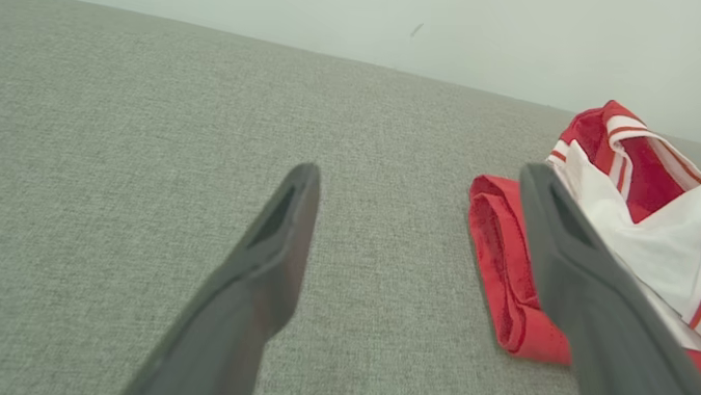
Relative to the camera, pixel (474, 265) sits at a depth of 26.5 cm.
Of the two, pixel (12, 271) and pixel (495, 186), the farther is pixel (495, 186).
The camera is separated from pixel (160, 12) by 54.6 cm.
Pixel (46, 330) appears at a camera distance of 20.2 cm.
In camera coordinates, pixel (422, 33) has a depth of 56.5 cm.
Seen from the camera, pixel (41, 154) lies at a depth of 27.0 cm.
